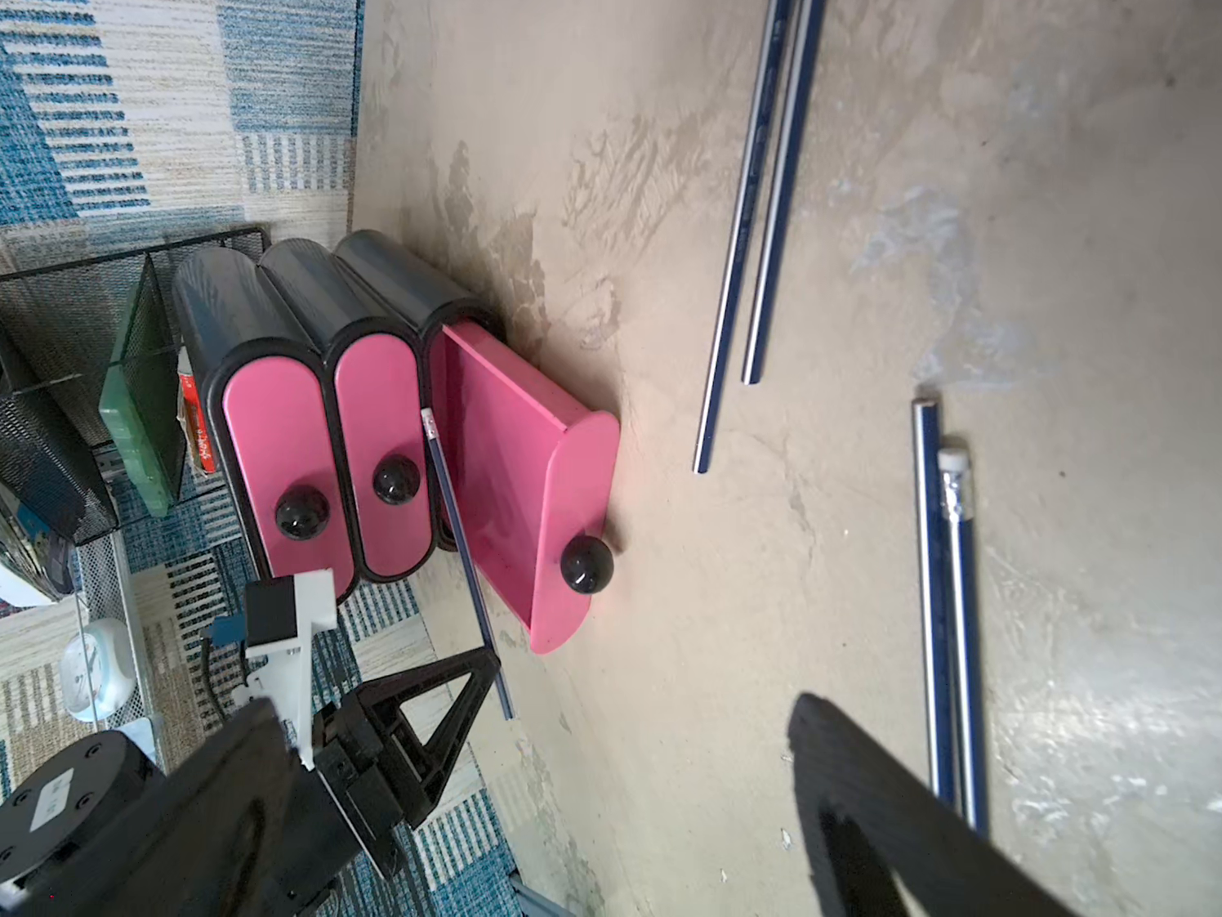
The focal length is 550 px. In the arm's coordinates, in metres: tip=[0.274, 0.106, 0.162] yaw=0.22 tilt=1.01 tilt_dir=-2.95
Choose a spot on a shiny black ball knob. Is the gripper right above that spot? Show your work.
Shiny black ball knob: pixel (586, 557)
Going straight down, the gripper lands at: (956, 487)
Error right in the image ≈ -0.144 m
Error up in the image ≈ -0.111 m
Image right, in the arm's axes = (cos(yaw), sin(yaw)) = (cos(0.22), sin(0.22)) = (0.976, 0.218)
Image up, in the arm's axes = (-sin(yaw), cos(yaw)) = (-0.218, 0.976)
Move = error right × image right + error up × image up = -0.144 × (0.976, 0.218) + (-0.111) × (-0.218, 0.976) = (-0.116, -0.140) m
Goal = tip + move = (0.274, 0.106) + (-0.116, -0.140) = (0.158, -0.034) m
Length of the move = √((-0.116)² + (-0.140)²) = 0.182 m
Lined up (within 0.02 m)? 0.182 ≥ 0.02, so no
